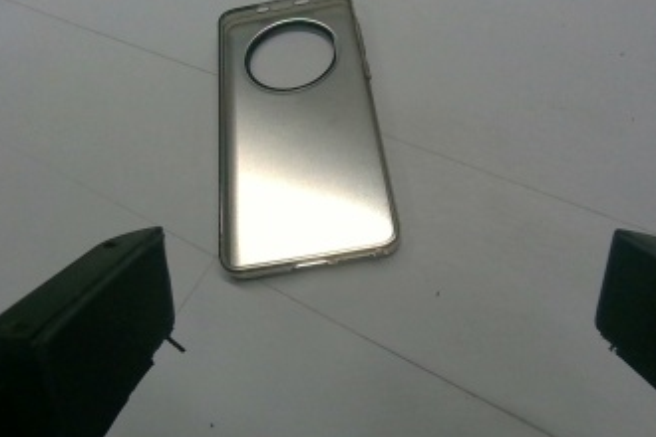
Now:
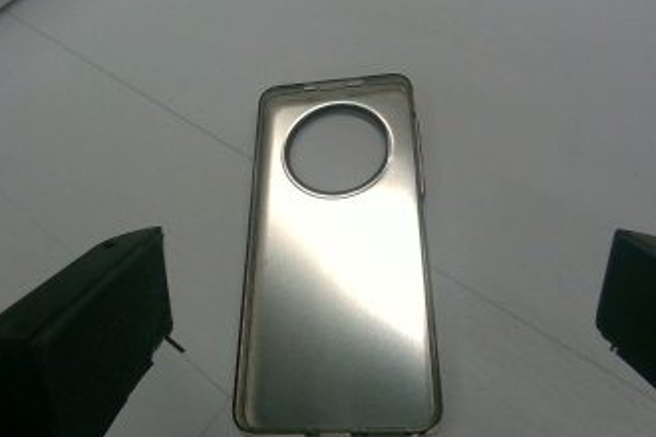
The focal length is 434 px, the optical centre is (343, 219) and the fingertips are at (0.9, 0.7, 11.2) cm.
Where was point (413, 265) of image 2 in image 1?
[364, 132]
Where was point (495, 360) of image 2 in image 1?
[442, 192]
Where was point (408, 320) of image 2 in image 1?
[365, 172]
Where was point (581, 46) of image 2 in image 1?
out of view
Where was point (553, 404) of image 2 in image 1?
[492, 218]
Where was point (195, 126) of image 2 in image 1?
[161, 54]
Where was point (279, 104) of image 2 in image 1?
[236, 26]
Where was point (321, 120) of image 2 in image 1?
[274, 37]
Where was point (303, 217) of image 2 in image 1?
[266, 110]
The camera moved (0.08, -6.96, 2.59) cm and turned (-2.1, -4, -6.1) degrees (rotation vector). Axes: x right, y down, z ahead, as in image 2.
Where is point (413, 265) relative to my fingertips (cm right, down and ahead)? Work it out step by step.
Match in image 1: (364, 132)
Lens distortion: small
With the camera's turn undone = (364, 132) rotated by (2.1, 4, 6.1) degrees = (405, 119)
Parallax in y = 119 - 265 = -146 px
Pixels from centre = 119 - 219 = -100 px
Depth = (focal length * move down - pixels from centre * move ahead) / parallax = (434 * (-6.96) - (-100) * 2.59) / (-146) = (-3020.64 - (-259)) / (-146) = -2761.64 / (-146) = 18.9 cm
Right of the camera = (x - centre x) * depth / focal length = (413 - 343) * 18.9 / 434 = 3.0 cm
Down from the camera = (y - centre y) * depth / focal length = (265 - 219) * 18.9 / 434 = 2.0 cm
From the fingertips = (right, down, depth) - fingertips = (3.0, 2.0, 18.9) - (0.9, 0.7, 11.2) = (2.1, 1.3, 7.7) cm
Would the fingertips close on that exact spot? no
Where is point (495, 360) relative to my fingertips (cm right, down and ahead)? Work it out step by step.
Match in image 1: (442, 192)
Lens distortion: small
With the camera's turn undone = (442, 192) rotated by (2.1, 4, 6.1) degrees = (478, 188)
Parallax in y = 188 - 360 = -172 px
Pixels from centre = 188 - 219 = -31 px
Depth = (focal length * move down - pixels from centre * move ahead) / parallax = (434 * (-6.96) - (-31) * 2.59) / (-172) = (-3020.64 - (-80.29)) / (-172) = -2940.35 / (-172) = 17.1 cm
Right of the camera = (x - centre x) * depth / focal length = (495 - 343) * 17.1 / 434 = 6.0 cm
Down from the camera = (y - centre y) * depth / focal length = (360 - 219) * 17.1 / 434 = 5.6 cm
From the fingertips = (right, down, depth) - fingertips = (6.0, 5.6, 17.1) - (0.9, 0.7, 11.2) = (5.1, 4.9, 5.9) cm
Would the fingertips close on that exact spot? no
